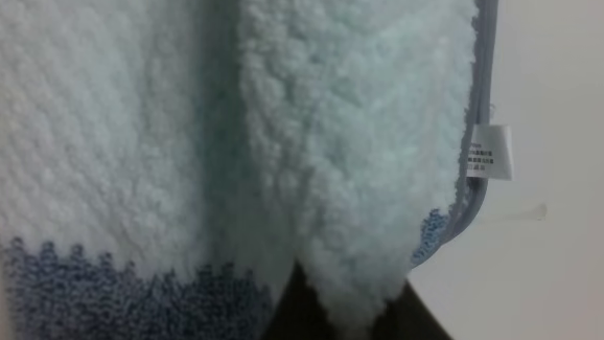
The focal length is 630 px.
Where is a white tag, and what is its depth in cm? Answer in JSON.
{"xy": [490, 154], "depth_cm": 25.2}
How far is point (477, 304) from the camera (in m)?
0.28
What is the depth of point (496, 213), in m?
0.27
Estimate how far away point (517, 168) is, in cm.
26.8
